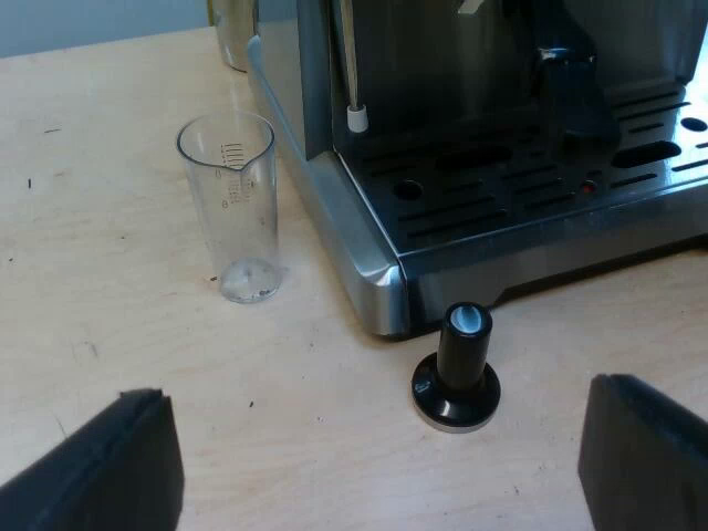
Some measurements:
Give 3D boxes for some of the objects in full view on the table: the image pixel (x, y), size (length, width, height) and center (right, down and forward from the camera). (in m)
black coffee tamper: [454, 388], [0.048, 0.038, 0.071], [0.057, 0.056, 0.353] m

